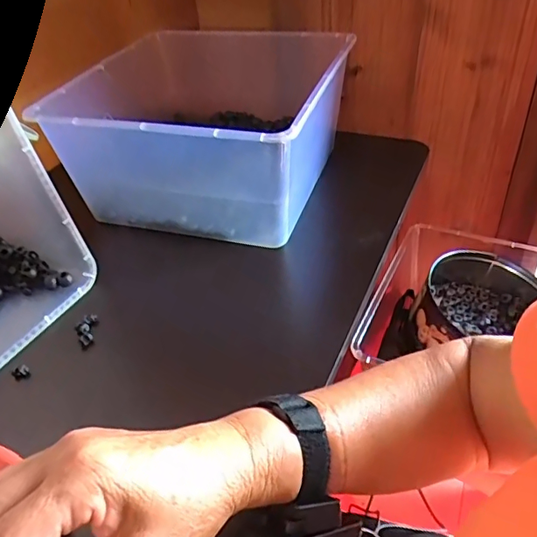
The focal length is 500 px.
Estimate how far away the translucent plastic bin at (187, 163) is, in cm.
61.8
